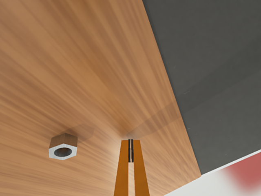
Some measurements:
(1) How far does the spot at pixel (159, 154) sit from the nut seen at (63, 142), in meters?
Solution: Best guess: 0.126m.
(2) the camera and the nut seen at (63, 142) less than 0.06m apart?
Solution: nope
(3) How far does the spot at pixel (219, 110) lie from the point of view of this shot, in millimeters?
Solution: Somewhere near 146mm.
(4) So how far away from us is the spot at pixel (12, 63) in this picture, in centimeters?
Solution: Estimated at 6.3cm.
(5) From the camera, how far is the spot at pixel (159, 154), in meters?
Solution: It's about 0.169m away.
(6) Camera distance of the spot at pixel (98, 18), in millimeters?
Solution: Looks like 62mm.
